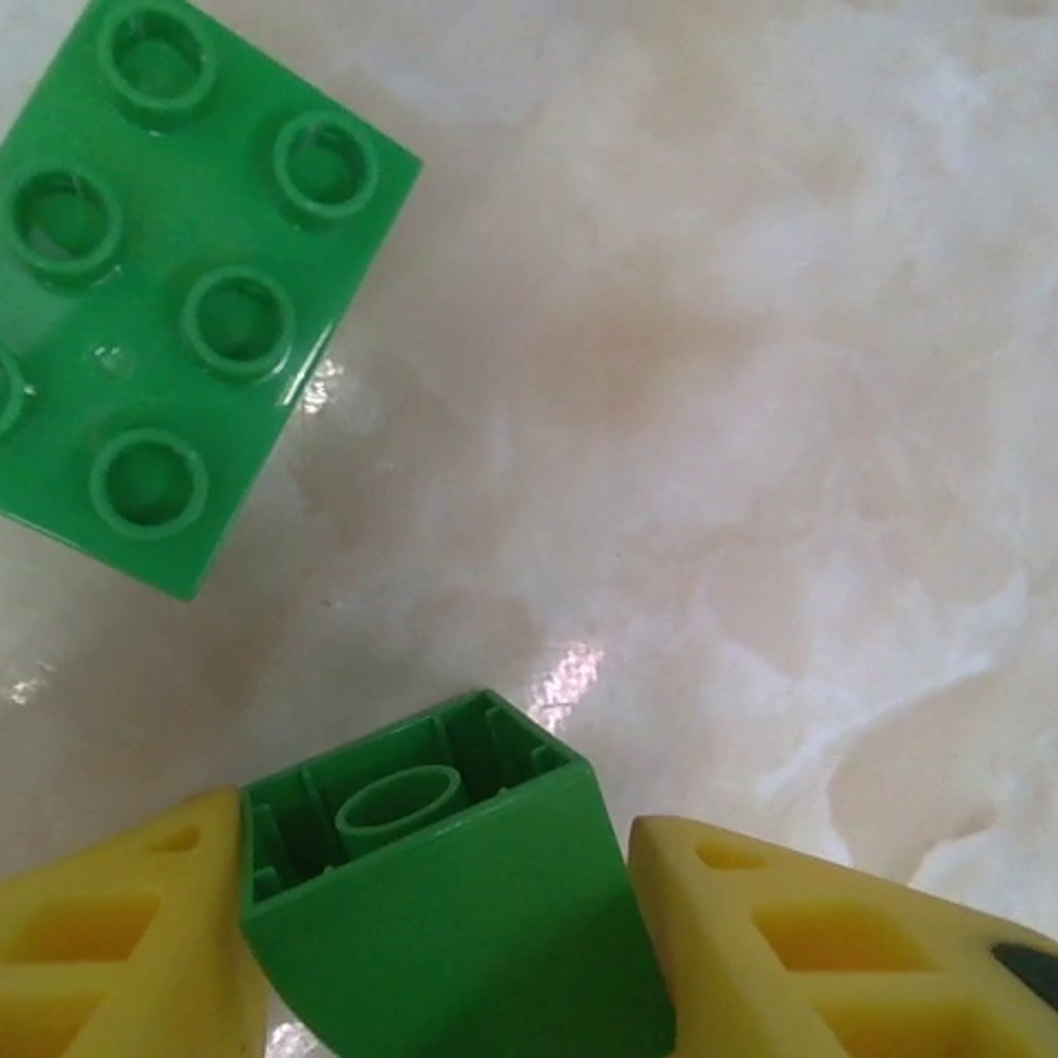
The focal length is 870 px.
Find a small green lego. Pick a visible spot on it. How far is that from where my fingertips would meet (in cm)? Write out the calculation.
Where the fingertips would meet: at (458, 852), depth ≈ 9.4 cm
Small green lego: at (95, 362), depth ≈ 7.3 cm
Forward = object depth - fingertip depth = 7.3 - 9.4 = -2.1 cm
Right of the fingertips ≈ -3.1 cm
Down from the fingertips ≈ -4.9 cm
Straight-line distance = √(forward² + right² + down²) = √((-2.1)² + (-3.1)² + (-4.9)²) = 6.2 cm
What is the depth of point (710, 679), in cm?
11.7
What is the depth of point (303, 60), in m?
0.10
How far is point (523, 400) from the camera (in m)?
0.11
